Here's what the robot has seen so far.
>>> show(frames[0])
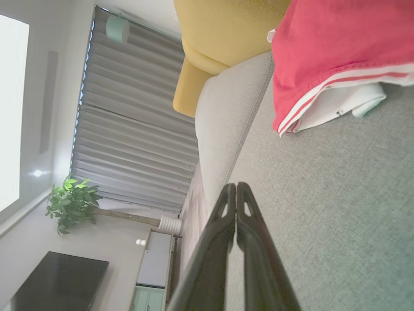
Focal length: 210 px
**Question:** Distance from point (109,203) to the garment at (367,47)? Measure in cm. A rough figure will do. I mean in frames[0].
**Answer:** 428

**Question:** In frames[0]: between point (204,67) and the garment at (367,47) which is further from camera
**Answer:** point (204,67)

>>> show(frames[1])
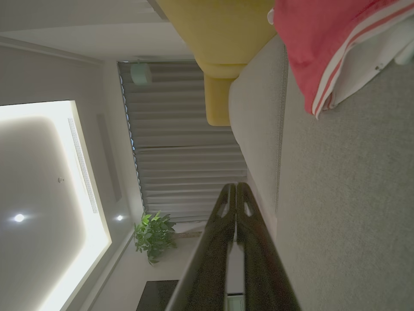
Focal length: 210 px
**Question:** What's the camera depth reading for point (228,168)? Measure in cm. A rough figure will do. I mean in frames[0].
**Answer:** 63

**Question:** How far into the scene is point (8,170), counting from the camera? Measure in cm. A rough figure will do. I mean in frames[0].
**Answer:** 285

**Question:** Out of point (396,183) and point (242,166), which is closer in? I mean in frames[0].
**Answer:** point (396,183)

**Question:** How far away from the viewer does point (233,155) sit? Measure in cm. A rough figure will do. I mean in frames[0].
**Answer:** 62

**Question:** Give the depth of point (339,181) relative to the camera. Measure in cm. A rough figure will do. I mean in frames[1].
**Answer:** 18

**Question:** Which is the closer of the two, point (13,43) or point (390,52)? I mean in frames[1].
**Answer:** point (390,52)

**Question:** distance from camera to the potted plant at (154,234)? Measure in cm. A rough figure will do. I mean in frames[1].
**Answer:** 343

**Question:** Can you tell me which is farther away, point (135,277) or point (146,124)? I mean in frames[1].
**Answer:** point (146,124)

